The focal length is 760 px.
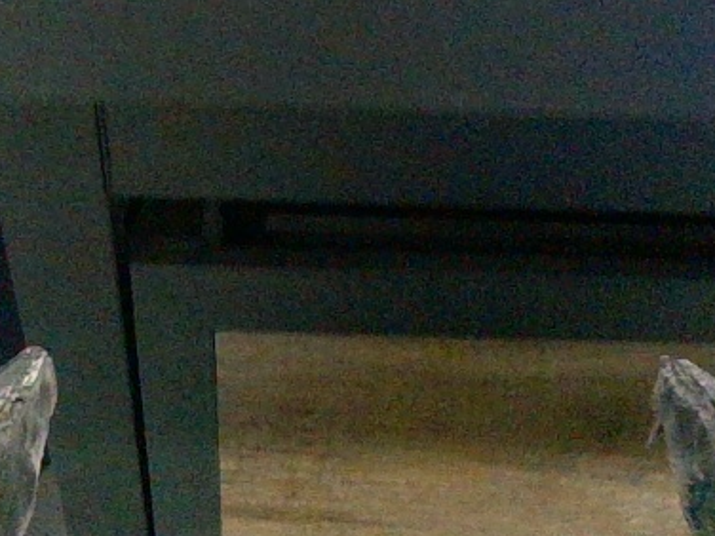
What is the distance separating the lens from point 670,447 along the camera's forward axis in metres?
0.104

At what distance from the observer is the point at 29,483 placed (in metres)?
0.091

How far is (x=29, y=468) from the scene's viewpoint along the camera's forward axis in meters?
0.090

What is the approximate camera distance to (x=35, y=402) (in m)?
0.092
